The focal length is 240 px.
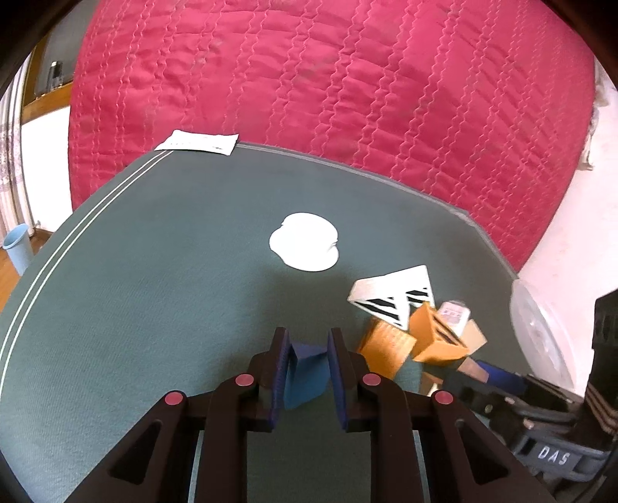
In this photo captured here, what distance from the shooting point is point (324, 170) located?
41.5 cm

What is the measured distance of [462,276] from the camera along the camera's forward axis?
0.953ft

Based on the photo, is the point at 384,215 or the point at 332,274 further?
the point at 384,215

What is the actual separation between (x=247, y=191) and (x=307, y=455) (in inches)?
11.05

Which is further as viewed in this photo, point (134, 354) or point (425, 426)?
point (134, 354)

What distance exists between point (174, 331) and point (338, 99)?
0.496m

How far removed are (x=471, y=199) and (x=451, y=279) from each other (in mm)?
441

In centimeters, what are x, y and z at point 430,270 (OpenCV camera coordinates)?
(14.9, -0.1, 27.2)

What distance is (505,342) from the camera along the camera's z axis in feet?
0.705

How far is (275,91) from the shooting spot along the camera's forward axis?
0.378 metres

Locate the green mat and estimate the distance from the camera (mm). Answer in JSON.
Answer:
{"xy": [155, 290], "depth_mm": 145}

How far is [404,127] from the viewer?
0.436 metres

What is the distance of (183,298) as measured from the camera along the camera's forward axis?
0.490 feet

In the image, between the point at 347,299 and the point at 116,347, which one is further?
the point at 347,299

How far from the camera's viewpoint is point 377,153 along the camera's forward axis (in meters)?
0.477

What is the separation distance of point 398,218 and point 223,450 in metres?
0.373

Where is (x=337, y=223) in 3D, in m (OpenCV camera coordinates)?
(0.032, -0.057, 0.281)

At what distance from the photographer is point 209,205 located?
238mm

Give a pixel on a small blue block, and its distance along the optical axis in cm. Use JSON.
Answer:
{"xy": [303, 373], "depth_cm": 11.3}
